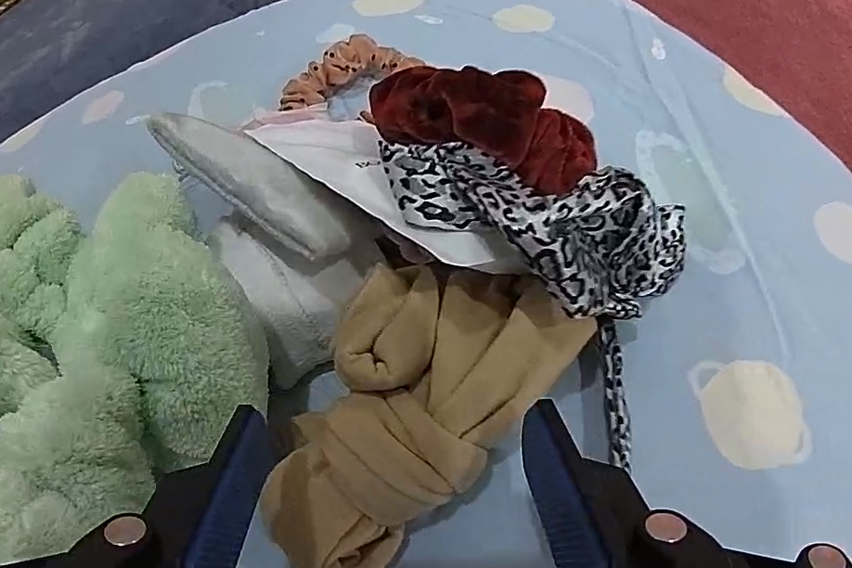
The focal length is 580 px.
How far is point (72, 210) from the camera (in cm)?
27.0
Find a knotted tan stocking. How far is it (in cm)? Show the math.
Location: (423, 403)
Opposite edges: (334, 359), (479, 475)
Apparent size = √((479 - 334)² + (475 - 359)²) = 186 px
Real size ≈ 4.7 cm
Depth = focal length · real size / apparent size = 580 · 4.7 / 186 = 14.7 cm
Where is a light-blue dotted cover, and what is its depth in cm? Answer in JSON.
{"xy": [810, 318], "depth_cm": 15.5}
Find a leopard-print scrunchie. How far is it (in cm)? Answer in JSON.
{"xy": [561, 219], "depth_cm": 13.1}
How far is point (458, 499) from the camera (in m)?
0.151
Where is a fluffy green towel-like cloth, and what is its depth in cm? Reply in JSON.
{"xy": [41, 358], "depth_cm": 14.8}
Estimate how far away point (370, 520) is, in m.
0.131
